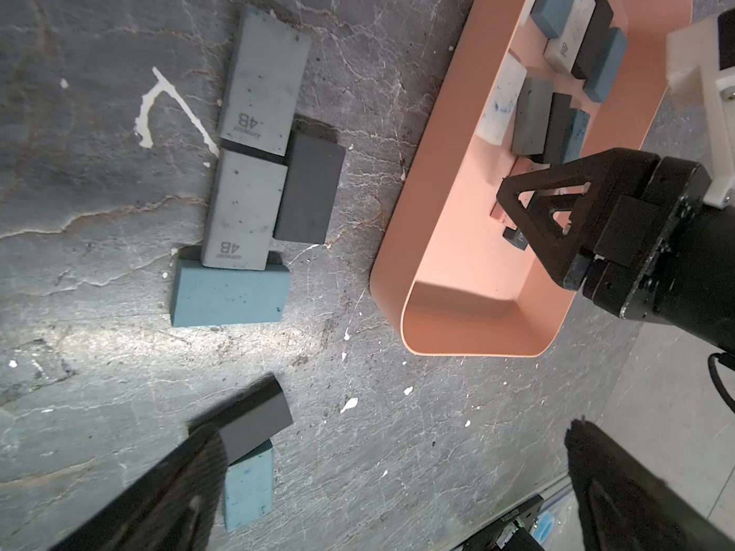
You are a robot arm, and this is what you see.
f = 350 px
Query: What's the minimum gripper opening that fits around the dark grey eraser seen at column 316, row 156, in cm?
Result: approximately 2.3 cm
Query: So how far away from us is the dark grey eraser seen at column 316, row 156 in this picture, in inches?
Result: approximately 6.0 in
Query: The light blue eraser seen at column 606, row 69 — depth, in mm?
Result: approximately 262 mm
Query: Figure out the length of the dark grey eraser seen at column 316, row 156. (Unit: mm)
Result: approximately 44 mm
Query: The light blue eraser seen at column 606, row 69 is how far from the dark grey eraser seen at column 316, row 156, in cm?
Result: approximately 23.6 cm
